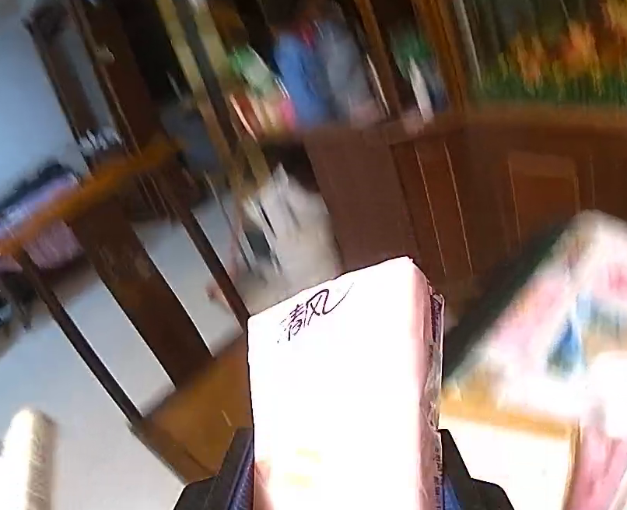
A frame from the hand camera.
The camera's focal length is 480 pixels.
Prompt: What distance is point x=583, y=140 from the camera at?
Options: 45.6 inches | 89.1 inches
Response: 45.6 inches

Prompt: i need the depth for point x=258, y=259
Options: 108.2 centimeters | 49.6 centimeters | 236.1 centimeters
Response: 236.1 centimeters

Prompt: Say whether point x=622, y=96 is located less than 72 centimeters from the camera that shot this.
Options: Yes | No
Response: No

